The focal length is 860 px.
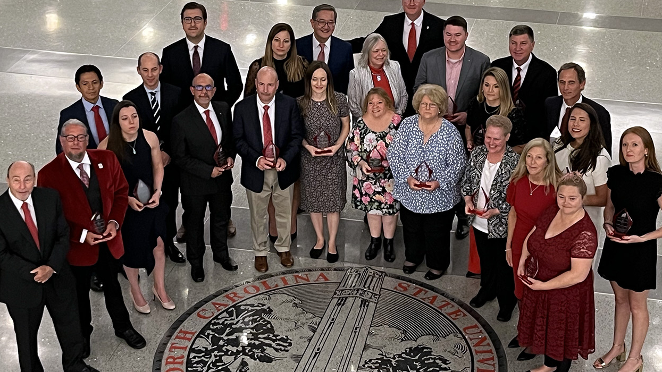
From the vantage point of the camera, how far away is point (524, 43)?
6.52 m

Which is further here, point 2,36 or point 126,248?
point 2,36

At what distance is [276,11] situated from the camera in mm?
12143

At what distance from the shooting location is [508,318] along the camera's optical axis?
6014 mm

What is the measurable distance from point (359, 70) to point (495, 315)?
7.17 ft

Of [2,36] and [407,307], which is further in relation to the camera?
[2,36]

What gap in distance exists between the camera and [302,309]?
6173mm

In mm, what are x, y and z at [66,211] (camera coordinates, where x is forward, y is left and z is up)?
(5263, 1617, -154)

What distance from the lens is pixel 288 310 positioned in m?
6.17

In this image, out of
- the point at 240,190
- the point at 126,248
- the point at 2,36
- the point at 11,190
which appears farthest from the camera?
the point at 2,36

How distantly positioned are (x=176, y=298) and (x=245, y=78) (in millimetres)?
4427

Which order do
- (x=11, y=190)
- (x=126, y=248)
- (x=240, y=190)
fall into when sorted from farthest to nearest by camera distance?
(x=240, y=190) > (x=126, y=248) > (x=11, y=190)

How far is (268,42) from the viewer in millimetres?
6762

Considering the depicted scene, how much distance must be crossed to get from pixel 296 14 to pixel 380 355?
730 centimetres

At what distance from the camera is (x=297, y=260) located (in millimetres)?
6832

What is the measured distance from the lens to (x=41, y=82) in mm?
9967

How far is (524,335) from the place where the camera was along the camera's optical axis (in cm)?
524

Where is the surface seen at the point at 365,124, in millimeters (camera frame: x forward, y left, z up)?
(6406, -257, 460)

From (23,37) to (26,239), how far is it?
7.12 metres

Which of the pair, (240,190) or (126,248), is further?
(240,190)

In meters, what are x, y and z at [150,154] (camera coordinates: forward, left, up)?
(5.83, 1.22, 0.21)

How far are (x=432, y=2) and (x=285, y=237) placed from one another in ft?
22.7

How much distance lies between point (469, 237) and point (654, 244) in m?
2.07
